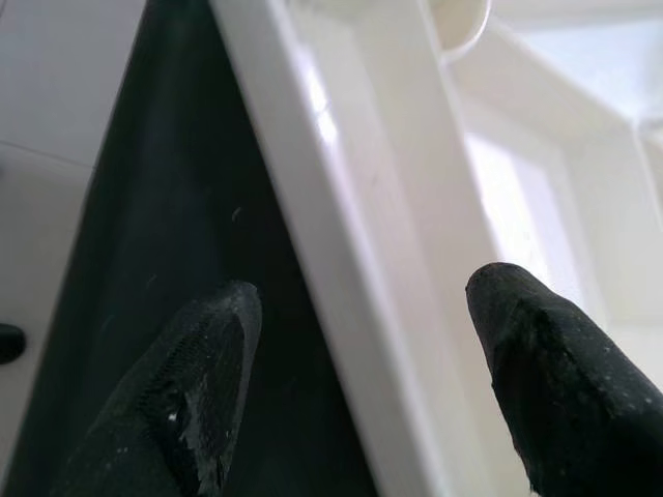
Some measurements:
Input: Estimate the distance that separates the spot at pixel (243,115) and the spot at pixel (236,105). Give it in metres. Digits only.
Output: 0.005
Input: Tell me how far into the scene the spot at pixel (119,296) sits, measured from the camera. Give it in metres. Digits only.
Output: 0.141
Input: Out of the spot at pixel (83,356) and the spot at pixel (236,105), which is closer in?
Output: spot at pixel (83,356)
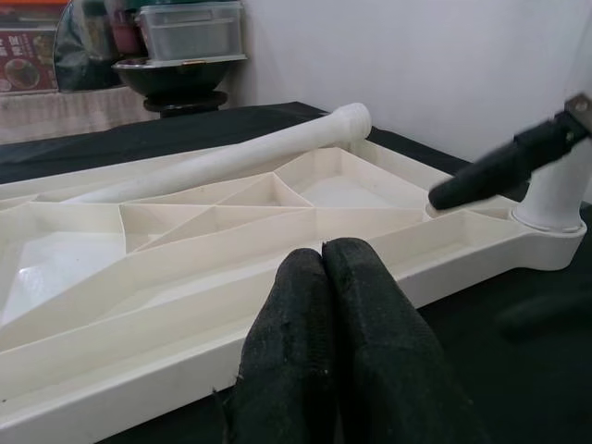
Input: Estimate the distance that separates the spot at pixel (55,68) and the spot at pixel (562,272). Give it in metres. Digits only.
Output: 1.282
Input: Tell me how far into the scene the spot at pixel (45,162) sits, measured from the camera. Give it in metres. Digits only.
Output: 0.559
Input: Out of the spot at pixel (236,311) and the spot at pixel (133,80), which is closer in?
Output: spot at pixel (236,311)
